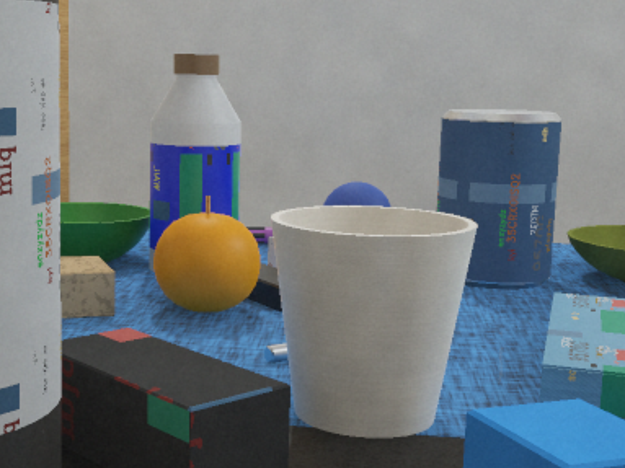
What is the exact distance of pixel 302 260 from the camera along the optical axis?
0.39 metres

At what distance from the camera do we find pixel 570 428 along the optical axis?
0.27m

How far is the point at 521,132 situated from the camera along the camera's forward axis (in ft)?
2.15

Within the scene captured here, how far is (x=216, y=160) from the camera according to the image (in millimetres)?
664

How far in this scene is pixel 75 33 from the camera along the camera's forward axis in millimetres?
1089

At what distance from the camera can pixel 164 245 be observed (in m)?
0.56

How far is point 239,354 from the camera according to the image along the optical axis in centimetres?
49.9

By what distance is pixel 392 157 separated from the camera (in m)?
1.08

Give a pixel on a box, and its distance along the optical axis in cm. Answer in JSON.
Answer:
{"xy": [173, 418], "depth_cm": 31.9}

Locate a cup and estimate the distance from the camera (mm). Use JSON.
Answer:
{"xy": [369, 312], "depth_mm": 381}

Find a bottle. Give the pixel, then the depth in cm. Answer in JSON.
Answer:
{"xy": [193, 147], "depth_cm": 65.8}
